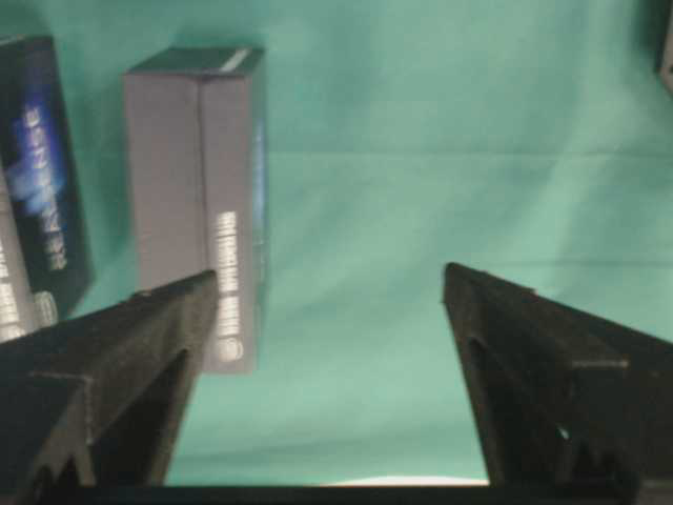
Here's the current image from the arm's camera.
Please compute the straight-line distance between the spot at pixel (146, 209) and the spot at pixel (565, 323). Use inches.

8.5

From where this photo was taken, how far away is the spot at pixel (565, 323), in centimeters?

11.2

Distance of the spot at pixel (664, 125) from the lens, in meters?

0.379

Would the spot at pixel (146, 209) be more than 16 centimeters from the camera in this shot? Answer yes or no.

yes

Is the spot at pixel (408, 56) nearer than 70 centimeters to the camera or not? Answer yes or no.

yes

